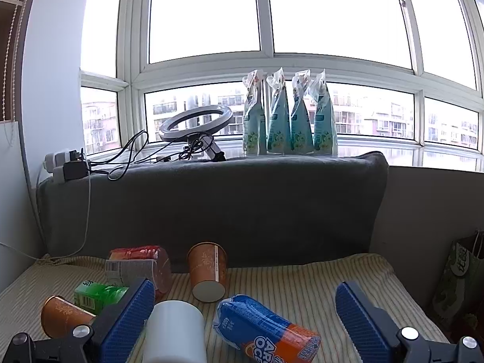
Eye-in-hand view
Input: Width of the copper cup @ (207, 257) please.
[A] 19 millimeters
[B] 33 millimeters
[C] 59 millimeters
[D] 11 millimeters
Output: C
Input: Which object lies further away from the lens, the white cup @ (174, 355) or the copper cup @ (207, 257)?
[A] the copper cup
[B] the white cup
Output: A
Input: I want to know how far the grey cushion is from the camera.
[A] 1375 millimeters
[B] 802 millimeters
[C] 467 millimeters
[D] 273 millimeters
Output: C
